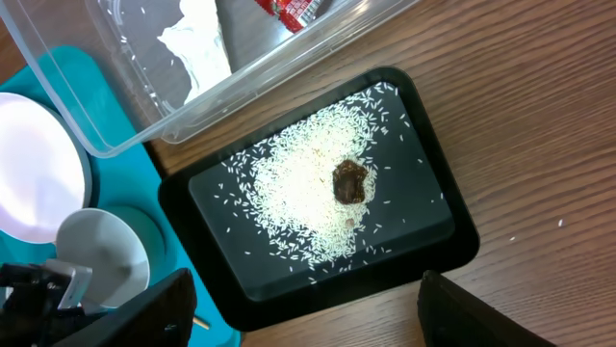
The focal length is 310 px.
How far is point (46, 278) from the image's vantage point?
30.2cm

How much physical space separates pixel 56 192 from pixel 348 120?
381mm

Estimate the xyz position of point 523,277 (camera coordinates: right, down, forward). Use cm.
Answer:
(21.5, 10.4, 30.6)

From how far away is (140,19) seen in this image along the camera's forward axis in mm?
322

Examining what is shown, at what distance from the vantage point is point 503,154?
0.939ft

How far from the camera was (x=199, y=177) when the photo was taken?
353 millimetres

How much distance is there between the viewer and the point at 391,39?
28.4 centimetres

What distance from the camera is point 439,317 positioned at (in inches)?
3.18

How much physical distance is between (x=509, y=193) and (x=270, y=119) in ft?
0.795

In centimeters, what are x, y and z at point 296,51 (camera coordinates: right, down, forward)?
(-0.8, -11.4, 29.6)

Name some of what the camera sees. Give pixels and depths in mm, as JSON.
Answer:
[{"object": "plate", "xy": [30, 173], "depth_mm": 400}, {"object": "tub", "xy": [143, 116], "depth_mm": 343}, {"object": "bowl", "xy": [100, 255], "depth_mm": 383}, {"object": "black tray", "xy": [434, 241], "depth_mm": 314}]

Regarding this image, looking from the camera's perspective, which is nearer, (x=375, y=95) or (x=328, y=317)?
(x=375, y=95)

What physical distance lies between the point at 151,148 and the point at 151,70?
88mm

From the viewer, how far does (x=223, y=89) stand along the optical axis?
22.2cm

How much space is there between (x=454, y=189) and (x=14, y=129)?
0.520 meters

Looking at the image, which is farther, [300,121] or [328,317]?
[328,317]

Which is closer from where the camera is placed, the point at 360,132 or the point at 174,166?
the point at 360,132

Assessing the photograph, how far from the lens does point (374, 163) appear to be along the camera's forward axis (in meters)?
0.309
